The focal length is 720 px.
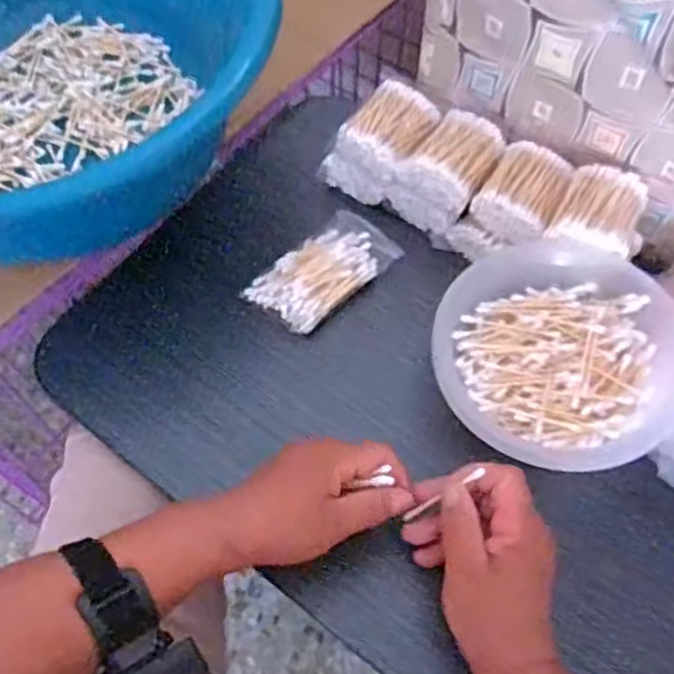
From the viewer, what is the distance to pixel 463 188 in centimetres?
57.5

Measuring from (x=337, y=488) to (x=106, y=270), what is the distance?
0.985 feet

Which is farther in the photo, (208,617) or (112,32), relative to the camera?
(112,32)

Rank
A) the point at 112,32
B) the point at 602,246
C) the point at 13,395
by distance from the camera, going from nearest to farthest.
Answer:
the point at 602,246 < the point at 112,32 < the point at 13,395

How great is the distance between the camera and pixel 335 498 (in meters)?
0.437

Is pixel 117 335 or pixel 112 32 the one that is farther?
pixel 112 32

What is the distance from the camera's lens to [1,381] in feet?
3.563

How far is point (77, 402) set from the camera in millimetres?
565

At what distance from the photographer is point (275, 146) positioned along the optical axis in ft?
2.368

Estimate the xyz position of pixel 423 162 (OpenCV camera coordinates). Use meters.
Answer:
(0.066, -0.131, 0.583)

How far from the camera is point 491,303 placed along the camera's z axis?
54.5 centimetres

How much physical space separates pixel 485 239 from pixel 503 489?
0.763 feet

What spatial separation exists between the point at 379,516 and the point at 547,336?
0.181m

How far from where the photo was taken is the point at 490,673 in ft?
1.300

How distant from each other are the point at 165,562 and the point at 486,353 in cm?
26.7

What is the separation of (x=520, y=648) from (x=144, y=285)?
0.407 metres

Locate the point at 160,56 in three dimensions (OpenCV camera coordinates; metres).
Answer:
(-0.170, -0.262, 0.713)

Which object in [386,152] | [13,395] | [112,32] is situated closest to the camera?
[386,152]

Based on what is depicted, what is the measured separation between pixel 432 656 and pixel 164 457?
0.258 m

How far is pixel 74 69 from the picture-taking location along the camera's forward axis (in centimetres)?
69.2

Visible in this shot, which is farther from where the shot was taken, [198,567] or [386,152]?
[386,152]

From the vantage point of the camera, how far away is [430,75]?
0.618m

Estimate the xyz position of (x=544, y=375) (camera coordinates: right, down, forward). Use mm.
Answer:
(143, 30, 504)
